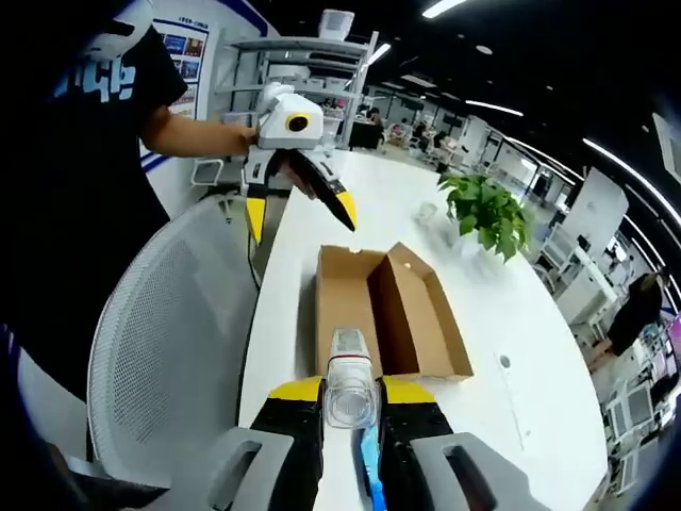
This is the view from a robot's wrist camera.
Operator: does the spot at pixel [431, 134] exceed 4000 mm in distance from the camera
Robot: yes
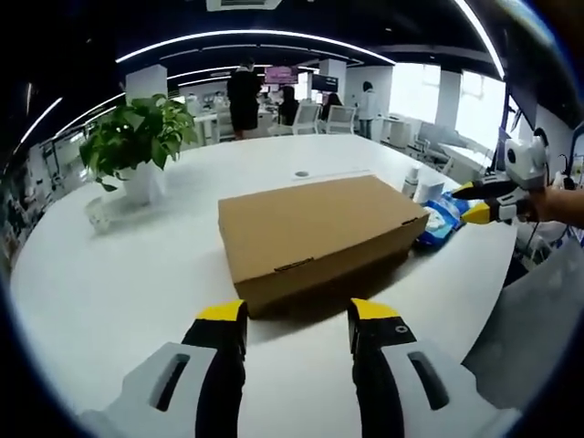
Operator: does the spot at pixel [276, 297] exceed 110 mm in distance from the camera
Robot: yes
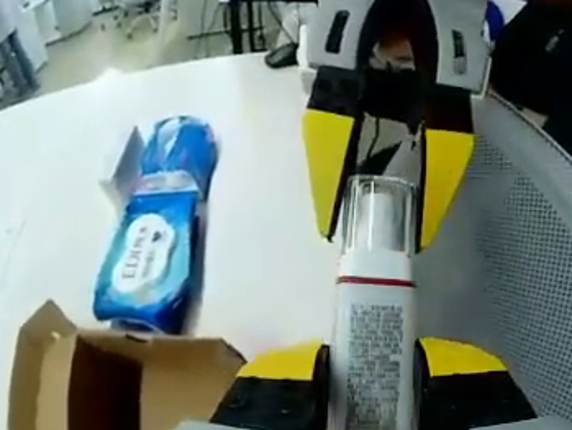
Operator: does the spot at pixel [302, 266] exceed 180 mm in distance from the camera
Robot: yes
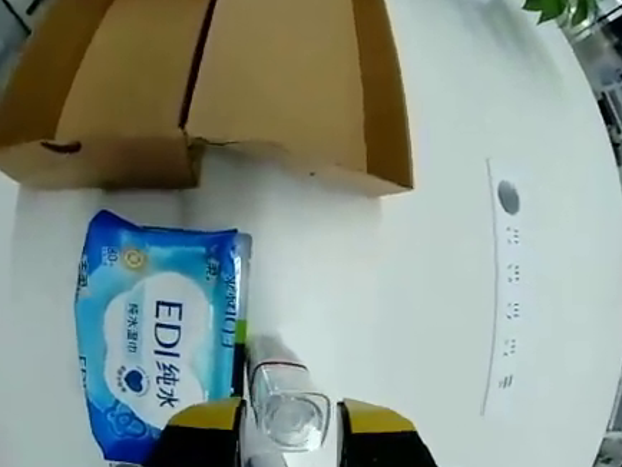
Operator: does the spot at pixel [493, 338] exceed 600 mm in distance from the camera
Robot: no
